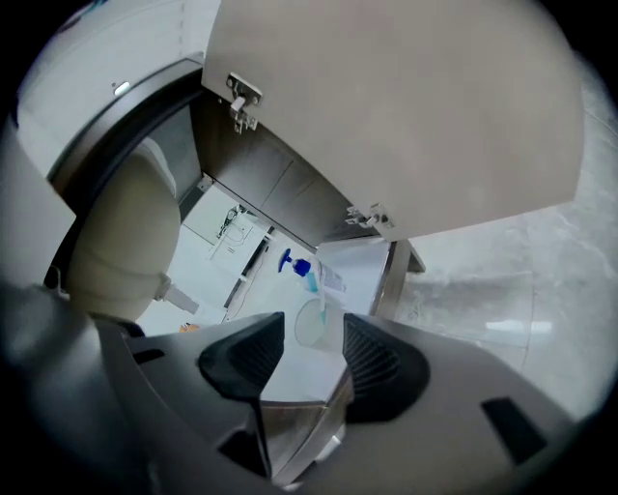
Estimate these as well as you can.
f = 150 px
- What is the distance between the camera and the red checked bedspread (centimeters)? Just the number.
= no red checked bedspread visible
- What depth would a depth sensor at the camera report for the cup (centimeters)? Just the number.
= 35.4
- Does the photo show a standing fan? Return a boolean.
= false
